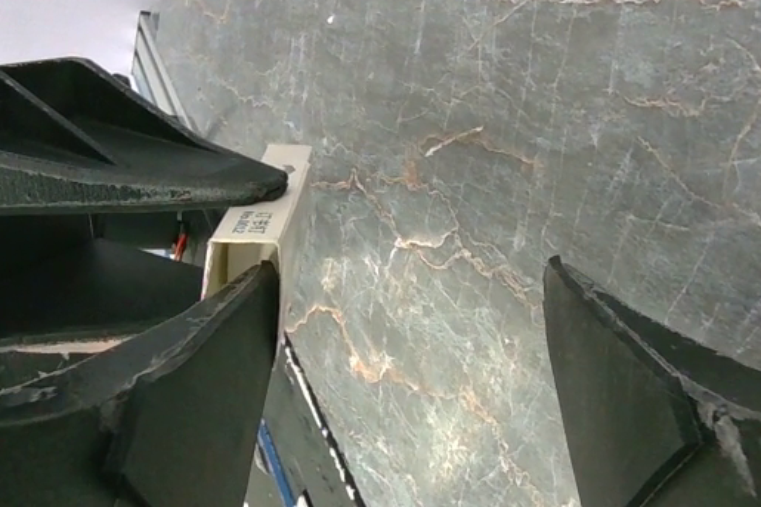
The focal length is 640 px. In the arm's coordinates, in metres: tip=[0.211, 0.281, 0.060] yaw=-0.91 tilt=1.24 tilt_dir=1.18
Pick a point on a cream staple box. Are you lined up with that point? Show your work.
Cream staple box: pixel (260, 231)
Going straight down, the gripper lands at: (568, 272)
Offset right in the image ≈ -0.007 m
Offset up in the image ≈ 0.011 m
Image right, in the arm's axes = (cos(yaw), sin(yaw)) = (cos(-0.91), sin(-0.91)) = (0.614, -0.790)
Image up, in the arm's axes = (-sin(yaw), cos(yaw)) = (0.790, 0.614)
Move = offset right × image right + offset up × image up = -0.007 × (0.614, -0.790) + 0.011 × (0.790, 0.614) = (0.004, 0.012) m
Target = tip + move = (0.211, 0.281) + (0.004, 0.012) = (0.215, 0.293) m
Length of the move = √(0.004² + 0.012²) = 0.013 m
Lined up (within 0.02 m)? 0.013 < 0.02, so yes
